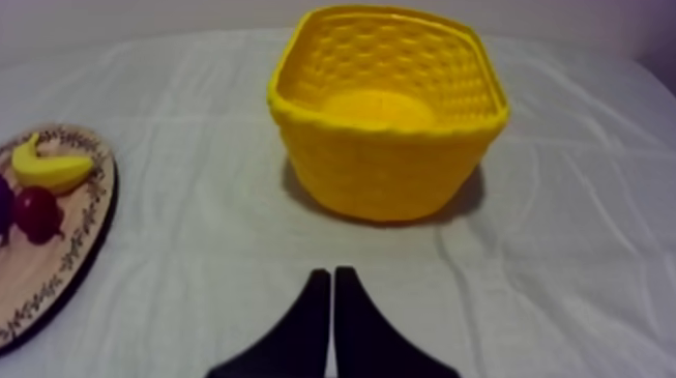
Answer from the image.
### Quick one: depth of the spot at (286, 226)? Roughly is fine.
13 inches or so.

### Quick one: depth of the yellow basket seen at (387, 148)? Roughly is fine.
10 inches or so.

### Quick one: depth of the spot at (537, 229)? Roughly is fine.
13 inches or so.

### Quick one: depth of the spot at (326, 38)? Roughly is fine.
16 inches or so.

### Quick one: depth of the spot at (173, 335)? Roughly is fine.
10 inches or so.

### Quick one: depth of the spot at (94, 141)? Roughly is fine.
15 inches or so.

